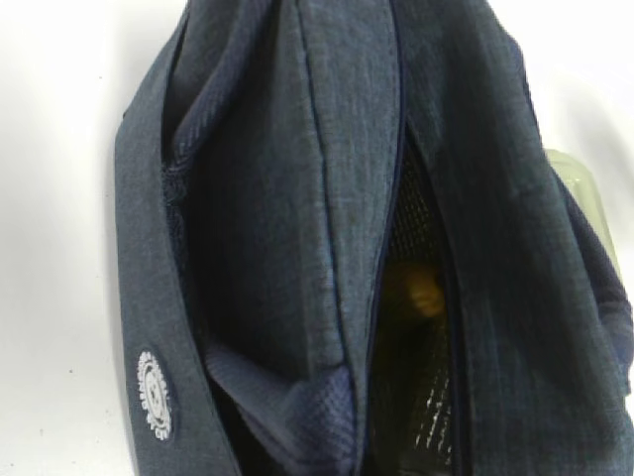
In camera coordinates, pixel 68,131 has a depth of 0.239 meters.
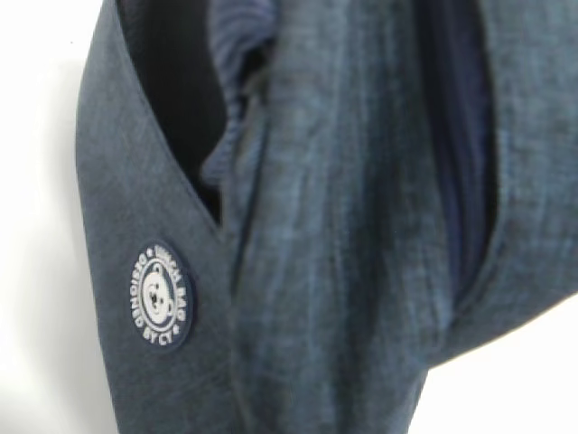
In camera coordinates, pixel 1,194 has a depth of 0.233 meters.
